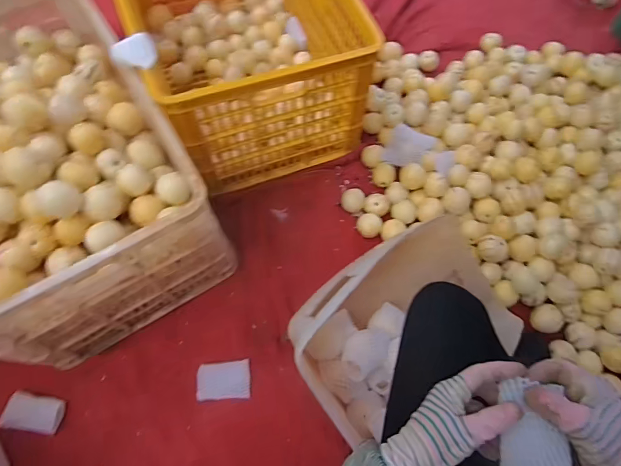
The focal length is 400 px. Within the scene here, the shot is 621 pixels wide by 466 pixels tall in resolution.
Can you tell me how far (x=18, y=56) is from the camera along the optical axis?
86.2 cm

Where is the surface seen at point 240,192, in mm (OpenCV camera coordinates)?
(-158, -91, 934)

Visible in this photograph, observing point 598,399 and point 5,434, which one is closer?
point 598,399

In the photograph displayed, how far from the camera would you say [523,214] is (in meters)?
0.882

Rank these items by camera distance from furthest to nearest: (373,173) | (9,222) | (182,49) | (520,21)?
(520,21), (182,49), (373,173), (9,222)

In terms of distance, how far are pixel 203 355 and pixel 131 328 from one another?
0.515ft

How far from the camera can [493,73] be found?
1131 mm

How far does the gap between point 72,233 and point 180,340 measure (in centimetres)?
31.3

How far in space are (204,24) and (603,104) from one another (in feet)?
3.686

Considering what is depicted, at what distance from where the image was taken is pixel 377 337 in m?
0.691

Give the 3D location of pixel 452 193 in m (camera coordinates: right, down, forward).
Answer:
(0.327, -0.090, 0.901)

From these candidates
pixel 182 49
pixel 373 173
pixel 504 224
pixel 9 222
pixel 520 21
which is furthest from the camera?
pixel 520 21

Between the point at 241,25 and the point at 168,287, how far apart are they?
752 millimetres

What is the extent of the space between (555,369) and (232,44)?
3.554ft

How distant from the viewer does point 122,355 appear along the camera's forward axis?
84.0 centimetres

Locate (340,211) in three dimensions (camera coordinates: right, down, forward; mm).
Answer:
(75, -51, 955)

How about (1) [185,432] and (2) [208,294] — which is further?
(2) [208,294]

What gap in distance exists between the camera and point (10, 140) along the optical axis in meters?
0.700

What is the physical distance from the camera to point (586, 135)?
97.0 centimetres

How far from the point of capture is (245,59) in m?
1.081

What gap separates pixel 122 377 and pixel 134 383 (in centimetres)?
2.7

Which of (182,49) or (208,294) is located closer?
(208,294)

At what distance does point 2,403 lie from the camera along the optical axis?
2.697 feet
